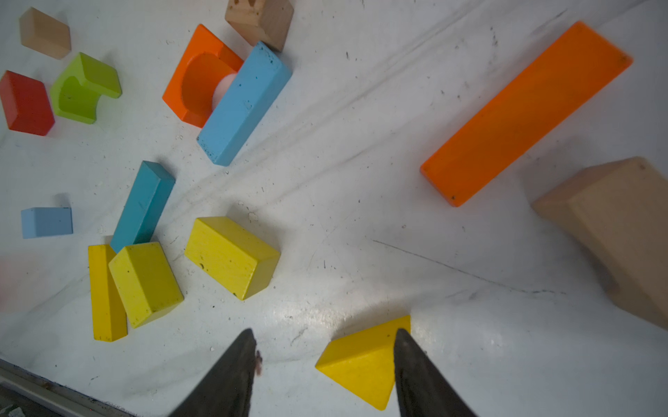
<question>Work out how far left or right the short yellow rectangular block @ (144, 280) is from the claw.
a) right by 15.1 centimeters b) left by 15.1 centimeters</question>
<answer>b</answer>
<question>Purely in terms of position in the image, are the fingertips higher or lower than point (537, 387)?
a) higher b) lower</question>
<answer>a</answer>
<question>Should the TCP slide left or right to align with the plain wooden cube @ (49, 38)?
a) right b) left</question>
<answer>b</answer>
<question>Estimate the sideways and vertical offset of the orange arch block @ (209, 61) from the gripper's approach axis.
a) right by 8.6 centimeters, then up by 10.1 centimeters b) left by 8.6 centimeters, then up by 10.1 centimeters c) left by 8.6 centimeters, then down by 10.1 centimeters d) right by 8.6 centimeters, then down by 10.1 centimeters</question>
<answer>b</answer>
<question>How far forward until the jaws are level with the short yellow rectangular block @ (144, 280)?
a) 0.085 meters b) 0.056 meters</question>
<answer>a</answer>
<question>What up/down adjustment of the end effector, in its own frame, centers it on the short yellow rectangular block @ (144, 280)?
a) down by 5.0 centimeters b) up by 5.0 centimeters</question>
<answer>a</answer>
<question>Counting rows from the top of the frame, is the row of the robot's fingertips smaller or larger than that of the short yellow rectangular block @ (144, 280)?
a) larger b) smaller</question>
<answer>a</answer>
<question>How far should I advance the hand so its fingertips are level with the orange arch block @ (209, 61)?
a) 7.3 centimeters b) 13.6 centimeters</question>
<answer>b</answer>
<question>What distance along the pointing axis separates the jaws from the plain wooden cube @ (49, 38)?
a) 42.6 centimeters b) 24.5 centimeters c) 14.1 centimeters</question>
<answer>b</answer>
